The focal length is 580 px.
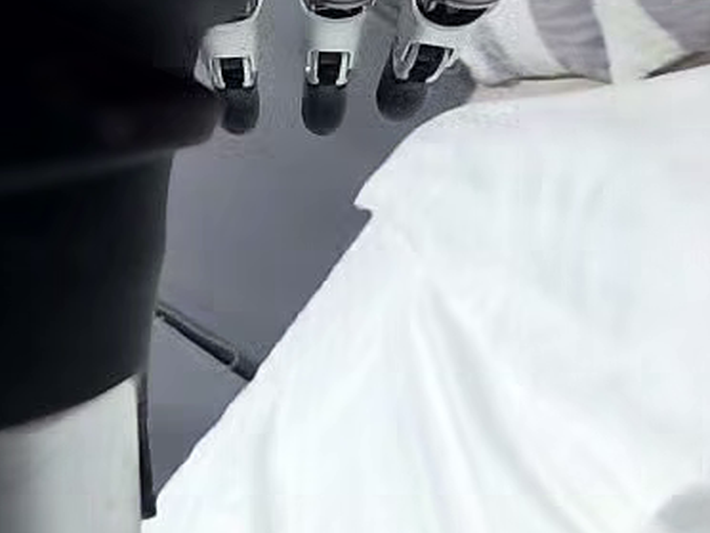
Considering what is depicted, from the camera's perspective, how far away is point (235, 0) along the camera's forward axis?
2.60 inches

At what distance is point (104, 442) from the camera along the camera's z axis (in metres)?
0.061

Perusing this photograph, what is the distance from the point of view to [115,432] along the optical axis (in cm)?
6.2

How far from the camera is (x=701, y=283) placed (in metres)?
0.155

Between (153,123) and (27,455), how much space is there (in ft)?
0.117

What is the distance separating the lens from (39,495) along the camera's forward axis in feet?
0.185

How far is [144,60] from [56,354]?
30mm

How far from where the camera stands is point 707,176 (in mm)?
165

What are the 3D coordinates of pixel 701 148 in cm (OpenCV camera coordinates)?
(9.1, -3.2, 17.0)

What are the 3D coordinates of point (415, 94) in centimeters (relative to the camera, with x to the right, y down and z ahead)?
(1.5, -4.5, 15.5)

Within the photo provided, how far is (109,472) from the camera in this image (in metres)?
0.063

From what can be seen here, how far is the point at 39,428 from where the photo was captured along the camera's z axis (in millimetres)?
54

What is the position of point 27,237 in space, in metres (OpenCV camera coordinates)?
(-0.029, -0.002, 0.047)

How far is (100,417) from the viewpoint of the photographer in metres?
0.059
